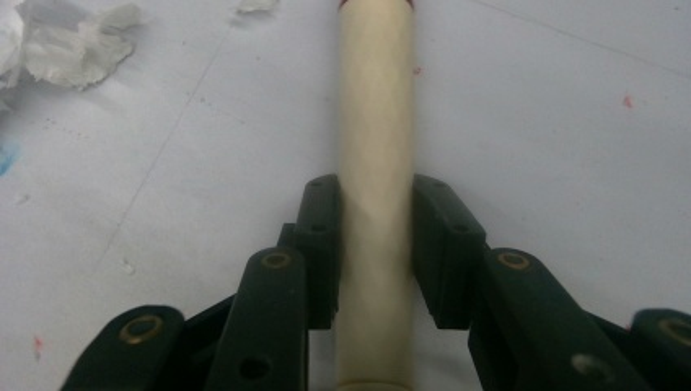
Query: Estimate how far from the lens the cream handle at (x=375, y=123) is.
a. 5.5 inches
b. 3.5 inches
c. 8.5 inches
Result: b
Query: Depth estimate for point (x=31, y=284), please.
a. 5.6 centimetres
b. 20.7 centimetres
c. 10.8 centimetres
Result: c
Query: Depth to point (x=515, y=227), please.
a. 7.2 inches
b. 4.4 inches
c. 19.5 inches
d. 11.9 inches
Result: b
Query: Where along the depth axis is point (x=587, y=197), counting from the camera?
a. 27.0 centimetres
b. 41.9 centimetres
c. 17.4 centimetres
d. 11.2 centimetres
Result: d
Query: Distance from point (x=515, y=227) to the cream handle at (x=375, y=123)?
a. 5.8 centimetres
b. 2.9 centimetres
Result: a
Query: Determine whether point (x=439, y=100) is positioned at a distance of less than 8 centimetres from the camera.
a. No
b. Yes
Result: a
